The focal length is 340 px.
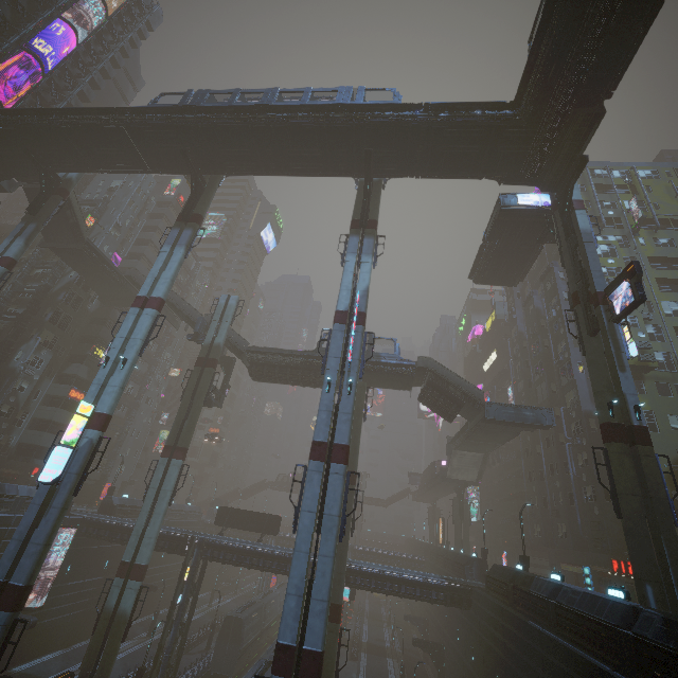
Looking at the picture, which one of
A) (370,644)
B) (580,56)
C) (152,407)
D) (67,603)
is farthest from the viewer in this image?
(152,407)

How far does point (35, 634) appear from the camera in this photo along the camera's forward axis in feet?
104

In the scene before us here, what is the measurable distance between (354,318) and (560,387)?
28.6m

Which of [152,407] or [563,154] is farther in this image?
[152,407]

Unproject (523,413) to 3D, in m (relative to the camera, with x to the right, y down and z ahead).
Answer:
(16.96, 6.85, 31.09)

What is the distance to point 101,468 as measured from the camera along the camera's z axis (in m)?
54.3

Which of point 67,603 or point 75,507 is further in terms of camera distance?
point 75,507

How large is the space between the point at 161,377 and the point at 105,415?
47766mm

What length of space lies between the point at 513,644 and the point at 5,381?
52.3m

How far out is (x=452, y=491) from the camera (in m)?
62.0

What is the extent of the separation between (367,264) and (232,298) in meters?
19.4

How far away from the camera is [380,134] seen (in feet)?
83.7

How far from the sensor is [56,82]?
40.5 meters

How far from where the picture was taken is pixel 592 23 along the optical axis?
59.5 ft

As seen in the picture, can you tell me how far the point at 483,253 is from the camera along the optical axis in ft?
115

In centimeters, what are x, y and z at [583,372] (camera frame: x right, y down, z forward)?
(2508, 343, 3481)

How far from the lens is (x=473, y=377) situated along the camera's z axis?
7788 centimetres

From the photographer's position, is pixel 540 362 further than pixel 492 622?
Yes

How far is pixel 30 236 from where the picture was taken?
1208 inches

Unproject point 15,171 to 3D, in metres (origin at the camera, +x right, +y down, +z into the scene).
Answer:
(-32.25, -16.73, 33.78)

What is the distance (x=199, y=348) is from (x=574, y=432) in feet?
230

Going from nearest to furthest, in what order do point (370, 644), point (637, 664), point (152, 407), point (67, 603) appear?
point (637, 664) → point (67, 603) → point (370, 644) → point (152, 407)

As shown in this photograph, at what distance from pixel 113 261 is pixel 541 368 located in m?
62.7
